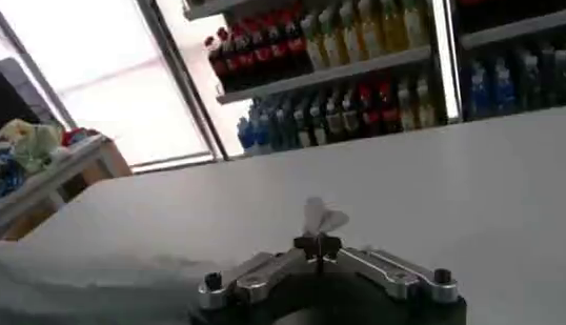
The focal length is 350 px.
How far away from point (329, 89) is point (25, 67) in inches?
98.20

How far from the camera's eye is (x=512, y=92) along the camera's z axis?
3.661ft

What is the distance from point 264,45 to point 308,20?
20.0 centimetres

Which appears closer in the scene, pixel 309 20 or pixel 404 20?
pixel 404 20

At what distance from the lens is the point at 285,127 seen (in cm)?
150.7

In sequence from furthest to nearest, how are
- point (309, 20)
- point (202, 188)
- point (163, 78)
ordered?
point (163, 78) → point (309, 20) → point (202, 188)

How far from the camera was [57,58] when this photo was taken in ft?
8.673

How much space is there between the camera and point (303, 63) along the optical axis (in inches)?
54.38

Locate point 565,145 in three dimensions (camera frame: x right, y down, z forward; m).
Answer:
(0.344, -0.021, 0.397)

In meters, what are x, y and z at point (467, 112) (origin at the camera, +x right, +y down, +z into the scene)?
(0.635, -0.174, 1.155)

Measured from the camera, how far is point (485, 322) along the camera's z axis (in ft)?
0.855

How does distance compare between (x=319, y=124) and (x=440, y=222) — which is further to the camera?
(x=319, y=124)

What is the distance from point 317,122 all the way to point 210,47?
1.769ft

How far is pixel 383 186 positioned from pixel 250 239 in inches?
7.52

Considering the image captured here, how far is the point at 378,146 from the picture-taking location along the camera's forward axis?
0.556m

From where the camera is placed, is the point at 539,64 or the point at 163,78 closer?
the point at 539,64

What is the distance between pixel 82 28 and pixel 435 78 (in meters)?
2.291

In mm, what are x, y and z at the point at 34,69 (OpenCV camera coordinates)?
(-1873, -697, 2763)

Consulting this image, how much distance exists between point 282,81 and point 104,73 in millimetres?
1761

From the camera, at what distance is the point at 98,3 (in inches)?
89.67

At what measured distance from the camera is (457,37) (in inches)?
41.33

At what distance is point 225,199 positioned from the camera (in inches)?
23.32

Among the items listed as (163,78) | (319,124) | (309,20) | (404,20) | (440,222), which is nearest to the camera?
(440,222)
